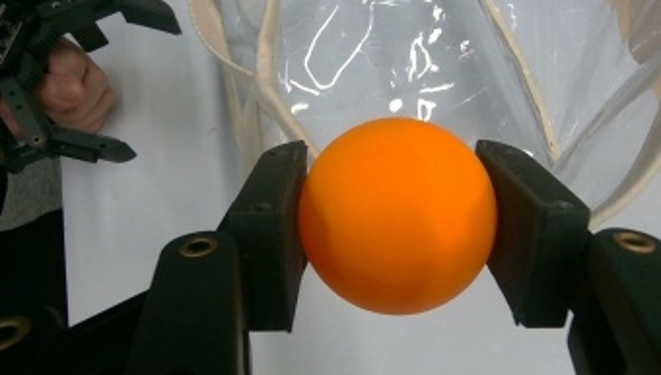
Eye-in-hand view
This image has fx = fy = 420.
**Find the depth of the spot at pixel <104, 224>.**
The spot at pixel <104, 224> sits about 13.9 in away.

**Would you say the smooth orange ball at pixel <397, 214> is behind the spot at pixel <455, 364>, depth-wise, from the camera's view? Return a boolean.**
False

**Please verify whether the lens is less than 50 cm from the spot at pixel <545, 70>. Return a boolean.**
True

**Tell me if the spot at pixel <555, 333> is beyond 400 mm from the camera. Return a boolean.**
False

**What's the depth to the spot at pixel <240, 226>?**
Somewhere near 3.1 in.

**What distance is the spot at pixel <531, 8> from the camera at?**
It's about 14.1 in away.

